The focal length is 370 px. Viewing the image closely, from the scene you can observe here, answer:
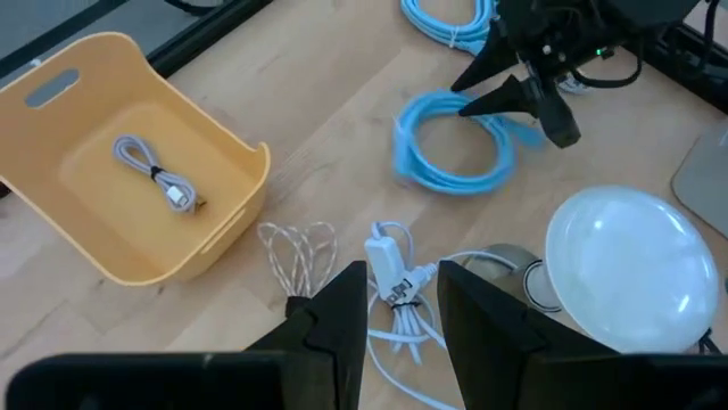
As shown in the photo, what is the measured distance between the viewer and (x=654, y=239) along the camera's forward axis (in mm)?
207

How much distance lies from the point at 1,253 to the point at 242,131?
0.233 meters

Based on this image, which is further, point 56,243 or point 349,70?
point 349,70

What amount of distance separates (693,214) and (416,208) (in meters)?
0.321

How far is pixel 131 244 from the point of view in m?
0.329

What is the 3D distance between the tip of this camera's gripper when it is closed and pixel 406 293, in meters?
0.199

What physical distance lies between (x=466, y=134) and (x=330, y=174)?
0.526 feet

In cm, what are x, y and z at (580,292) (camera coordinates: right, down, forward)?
(11.5, 4.5, 19.7)

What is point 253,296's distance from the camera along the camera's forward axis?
33.1 cm

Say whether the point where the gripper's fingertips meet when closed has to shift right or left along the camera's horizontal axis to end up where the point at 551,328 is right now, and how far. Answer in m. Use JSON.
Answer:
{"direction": "right", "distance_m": 0.023}

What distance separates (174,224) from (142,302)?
72 mm

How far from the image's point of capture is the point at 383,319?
33.4cm

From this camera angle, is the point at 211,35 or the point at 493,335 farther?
the point at 211,35

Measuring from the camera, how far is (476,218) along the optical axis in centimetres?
37.9

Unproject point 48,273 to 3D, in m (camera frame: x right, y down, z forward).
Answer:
(-0.277, 0.057, 0.317)

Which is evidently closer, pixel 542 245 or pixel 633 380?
pixel 633 380

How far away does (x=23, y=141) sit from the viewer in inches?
11.75

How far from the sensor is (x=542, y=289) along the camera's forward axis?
0.271 m

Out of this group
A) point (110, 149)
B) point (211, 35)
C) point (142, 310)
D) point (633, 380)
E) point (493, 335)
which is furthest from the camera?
point (211, 35)

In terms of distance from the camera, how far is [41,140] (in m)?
0.311

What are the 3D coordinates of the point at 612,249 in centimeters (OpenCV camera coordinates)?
(13.8, 2.3, 20.5)

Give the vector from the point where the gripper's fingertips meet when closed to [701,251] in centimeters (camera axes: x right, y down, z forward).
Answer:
(17.8, 0.5, 9.6)

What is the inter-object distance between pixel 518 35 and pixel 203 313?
360 mm

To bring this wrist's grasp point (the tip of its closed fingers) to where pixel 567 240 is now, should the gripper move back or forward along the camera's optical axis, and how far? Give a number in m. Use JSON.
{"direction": "forward", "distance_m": 0.096}

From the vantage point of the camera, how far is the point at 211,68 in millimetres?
404

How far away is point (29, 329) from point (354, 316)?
36.6 centimetres

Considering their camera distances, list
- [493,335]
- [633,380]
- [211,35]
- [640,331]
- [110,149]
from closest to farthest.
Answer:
[633,380] < [493,335] < [640,331] < [110,149] < [211,35]
